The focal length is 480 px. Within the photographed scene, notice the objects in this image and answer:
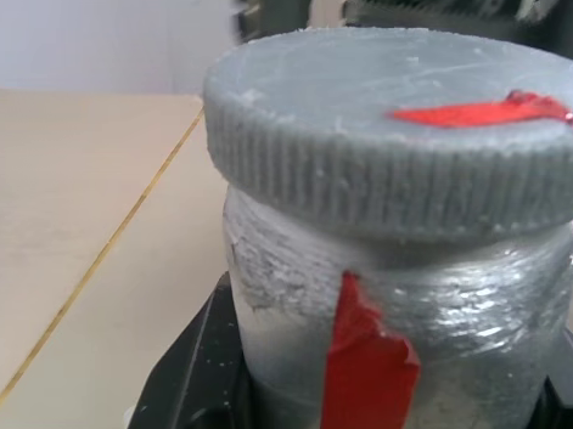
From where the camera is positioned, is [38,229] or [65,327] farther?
[38,229]

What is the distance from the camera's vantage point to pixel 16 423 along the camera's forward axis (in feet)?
0.805

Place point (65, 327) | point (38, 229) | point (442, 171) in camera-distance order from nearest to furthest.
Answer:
1. point (442, 171)
2. point (65, 327)
3. point (38, 229)

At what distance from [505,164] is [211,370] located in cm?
4.4

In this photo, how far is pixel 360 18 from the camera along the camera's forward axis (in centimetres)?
13.8

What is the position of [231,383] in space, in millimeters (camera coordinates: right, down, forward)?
(-7, 21, 60)

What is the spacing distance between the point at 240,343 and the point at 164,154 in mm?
468

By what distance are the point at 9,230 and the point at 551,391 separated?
425 millimetres

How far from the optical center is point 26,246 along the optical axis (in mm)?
378

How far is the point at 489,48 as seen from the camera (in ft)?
0.221

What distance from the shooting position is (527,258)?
0.053 m

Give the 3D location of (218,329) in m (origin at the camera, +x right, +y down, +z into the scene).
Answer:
(-0.010, 0.017, 0.068)

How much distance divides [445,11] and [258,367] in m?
0.115

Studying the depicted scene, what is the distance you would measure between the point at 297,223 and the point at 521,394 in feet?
0.114

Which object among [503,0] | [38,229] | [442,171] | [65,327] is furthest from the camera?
[38,229]

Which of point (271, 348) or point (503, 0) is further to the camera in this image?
point (503, 0)

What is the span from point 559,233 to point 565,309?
0.40 inches

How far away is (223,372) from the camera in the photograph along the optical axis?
0.062m

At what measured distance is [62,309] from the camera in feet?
1.043

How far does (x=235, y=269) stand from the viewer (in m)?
0.060

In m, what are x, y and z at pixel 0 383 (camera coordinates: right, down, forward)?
(-0.158, 0.094, 0.267)

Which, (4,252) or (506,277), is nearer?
(506,277)

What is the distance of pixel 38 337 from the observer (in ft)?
0.973
